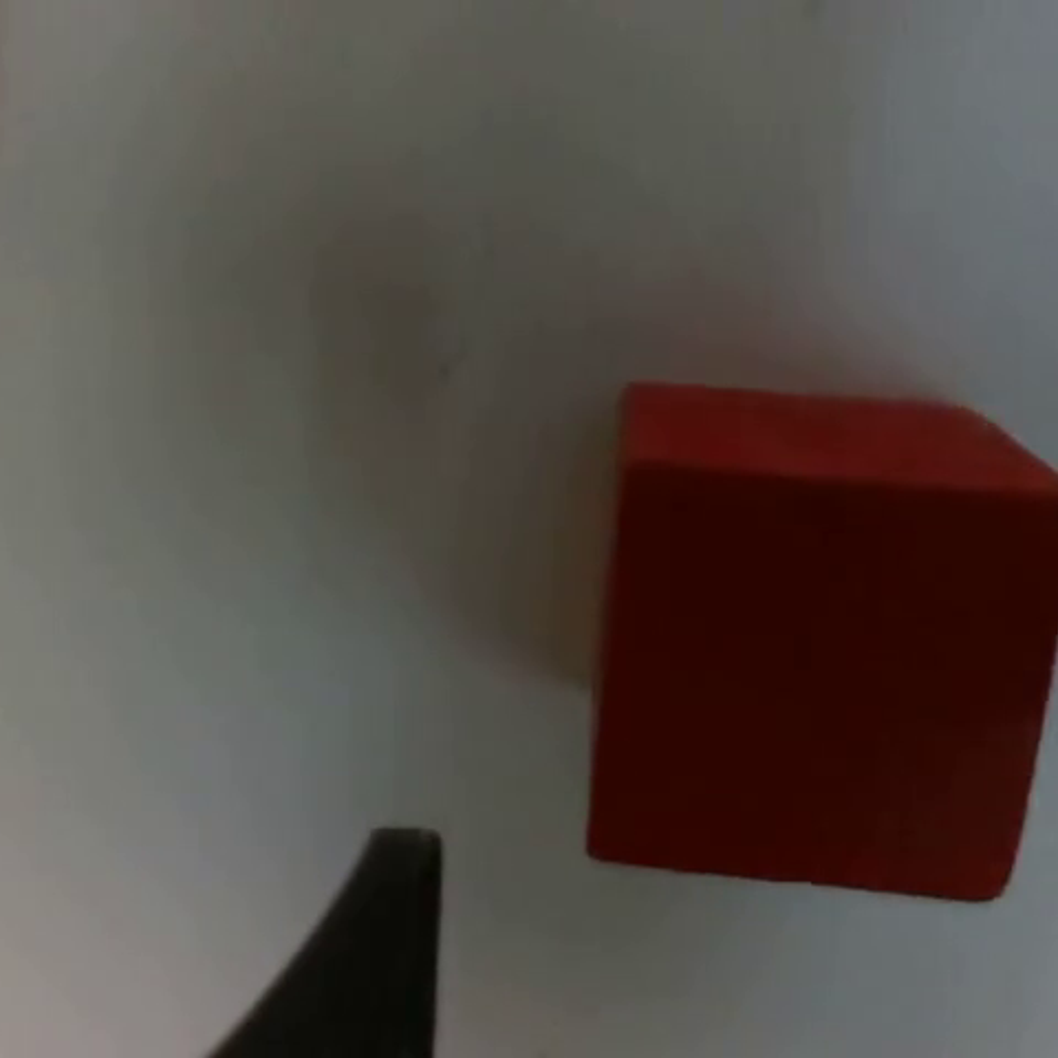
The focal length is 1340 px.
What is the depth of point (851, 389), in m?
0.197
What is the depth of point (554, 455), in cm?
20.3
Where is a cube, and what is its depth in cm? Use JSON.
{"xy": [827, 642], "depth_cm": 15.3}
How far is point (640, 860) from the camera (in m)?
0.161
